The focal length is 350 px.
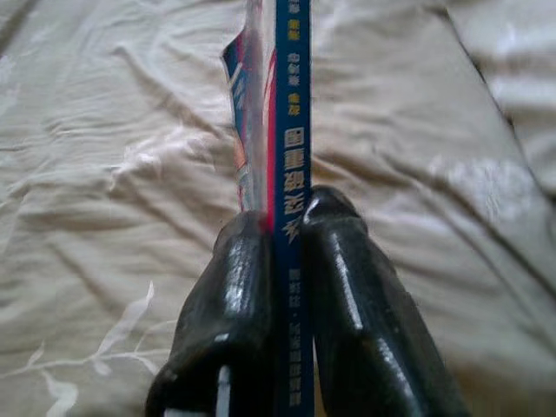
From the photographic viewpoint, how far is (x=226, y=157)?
36.2cm

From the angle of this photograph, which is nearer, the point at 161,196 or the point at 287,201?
the point at 287,201

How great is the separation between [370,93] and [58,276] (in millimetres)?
371

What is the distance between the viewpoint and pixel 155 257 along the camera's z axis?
326mm

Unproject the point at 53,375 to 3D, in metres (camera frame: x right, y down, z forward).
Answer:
(-0.186, 0.142, 0.291)

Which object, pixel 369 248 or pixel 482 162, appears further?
pixel 482 162

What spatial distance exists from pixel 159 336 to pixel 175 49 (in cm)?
40.9

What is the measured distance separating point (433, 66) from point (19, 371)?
49.6 centimetres

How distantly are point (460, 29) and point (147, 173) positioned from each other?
37.4 cm

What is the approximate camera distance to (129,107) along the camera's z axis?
0.463 m

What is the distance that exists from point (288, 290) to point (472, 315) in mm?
210

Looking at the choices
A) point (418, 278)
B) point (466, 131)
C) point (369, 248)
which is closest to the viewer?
point (369, 248)

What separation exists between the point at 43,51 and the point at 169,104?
1.139 feet

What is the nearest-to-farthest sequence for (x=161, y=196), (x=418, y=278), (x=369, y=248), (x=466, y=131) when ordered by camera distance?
(x=369, y=248), (x=418, y=278), (x=466, y=131), (x=161, y=196)

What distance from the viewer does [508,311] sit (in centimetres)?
23.3

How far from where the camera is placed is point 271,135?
0.081m

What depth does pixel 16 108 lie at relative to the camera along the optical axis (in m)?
0.529

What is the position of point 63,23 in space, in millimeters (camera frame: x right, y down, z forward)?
(-392, -339, 640)

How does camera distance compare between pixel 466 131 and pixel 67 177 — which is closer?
pixel 466 131

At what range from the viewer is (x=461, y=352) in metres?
0.227

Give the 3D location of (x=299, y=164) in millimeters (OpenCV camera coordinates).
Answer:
(6, -10, 82)

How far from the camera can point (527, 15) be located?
283mm

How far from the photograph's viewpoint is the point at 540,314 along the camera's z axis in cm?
22.7
